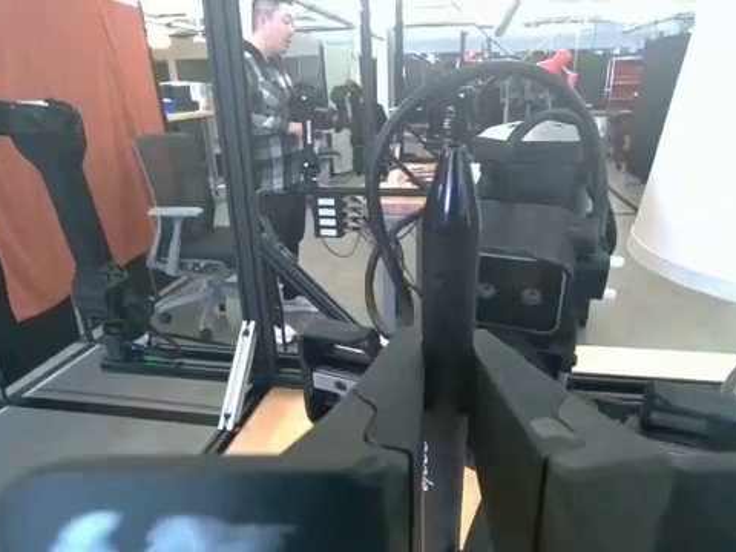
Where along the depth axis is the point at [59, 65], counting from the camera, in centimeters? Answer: In this image, the depth of the point at [59, 65] is roughly 208.8 cm.
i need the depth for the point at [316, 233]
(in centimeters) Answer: From the lens, the point at [316, 233] is about 202.5 cm away.
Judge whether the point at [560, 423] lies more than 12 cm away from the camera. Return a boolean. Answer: false
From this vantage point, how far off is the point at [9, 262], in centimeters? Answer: In camera coordinates, the point at [9, 262] has a depth of 200.1 cm.
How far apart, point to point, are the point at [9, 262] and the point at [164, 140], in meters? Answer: The point at [164, 140] lies at a distance from the point at [9, 262] of about 0.845 m.
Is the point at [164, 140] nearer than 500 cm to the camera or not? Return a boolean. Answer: true
